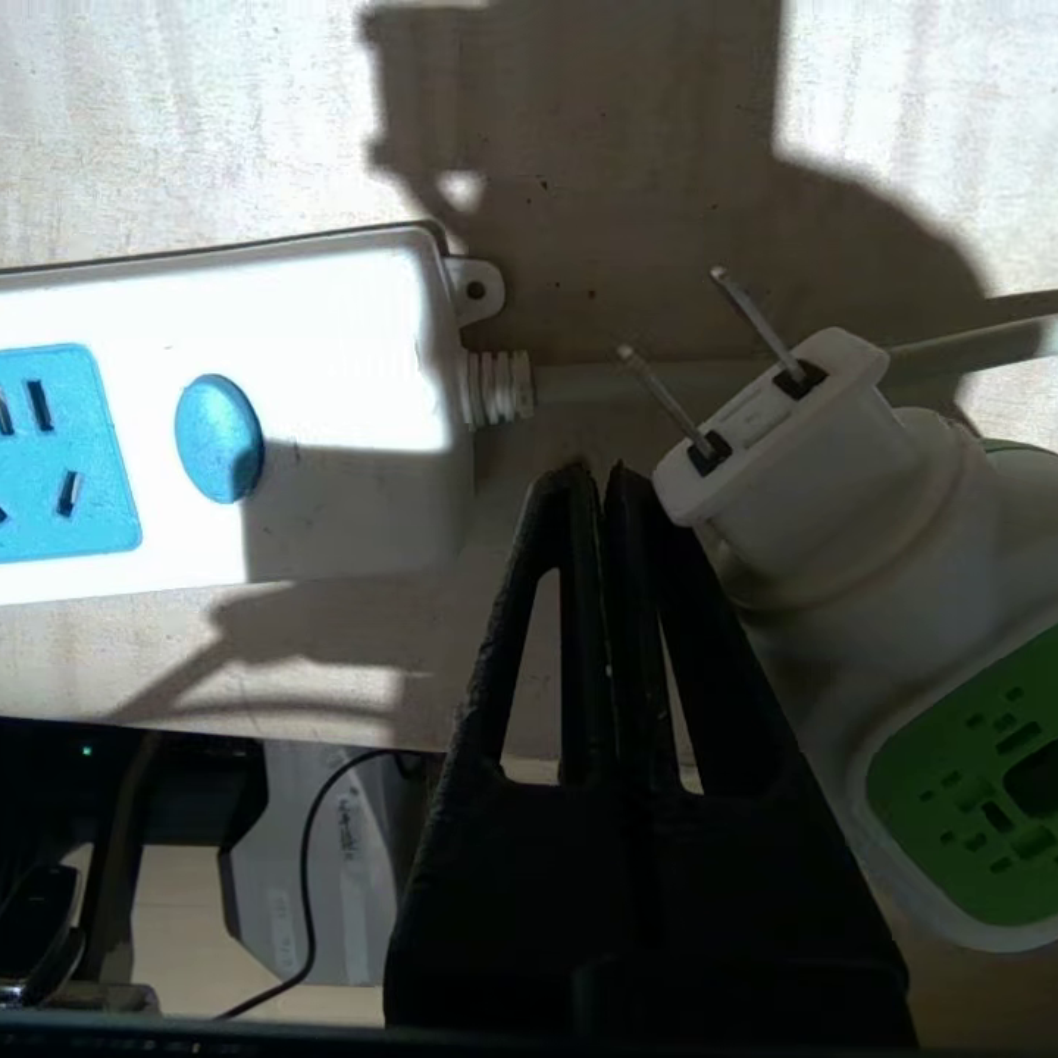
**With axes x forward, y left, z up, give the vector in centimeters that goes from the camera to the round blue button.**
(15.3, 4.8, 1.6)

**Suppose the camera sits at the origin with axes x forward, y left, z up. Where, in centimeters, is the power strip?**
(15.4, 6.0, 1.7)

